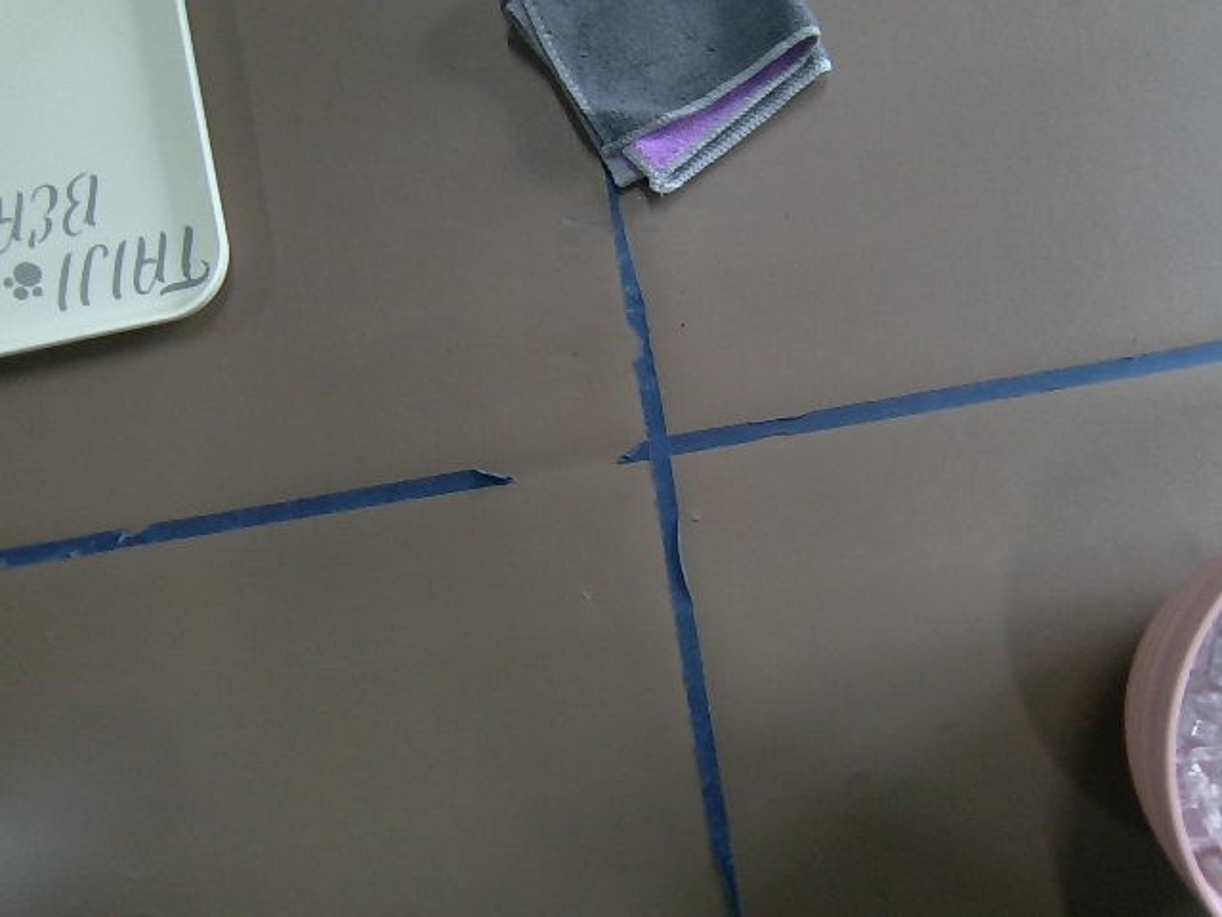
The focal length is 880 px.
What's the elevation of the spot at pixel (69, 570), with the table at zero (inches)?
0.0 in.
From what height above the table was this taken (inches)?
16.9 in.
